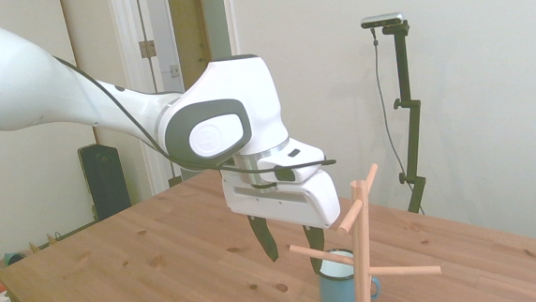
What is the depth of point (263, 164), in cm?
49.7
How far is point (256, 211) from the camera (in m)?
0.579
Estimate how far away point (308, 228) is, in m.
0.535
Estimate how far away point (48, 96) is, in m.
0.396
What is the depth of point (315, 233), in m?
0.533
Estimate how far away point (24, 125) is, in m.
0.386
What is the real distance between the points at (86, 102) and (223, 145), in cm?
18.8
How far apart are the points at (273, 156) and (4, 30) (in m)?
0.327
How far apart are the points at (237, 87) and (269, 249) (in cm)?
29.1
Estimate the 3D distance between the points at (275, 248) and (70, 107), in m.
0.380
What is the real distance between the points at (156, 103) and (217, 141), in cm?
13.0
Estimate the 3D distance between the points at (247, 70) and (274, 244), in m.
0.308
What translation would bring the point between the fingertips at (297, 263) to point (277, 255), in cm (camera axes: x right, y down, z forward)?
-3.1, -0.3, 2.6
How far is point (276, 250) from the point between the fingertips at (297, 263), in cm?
4.2
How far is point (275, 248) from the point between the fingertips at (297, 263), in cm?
4.5
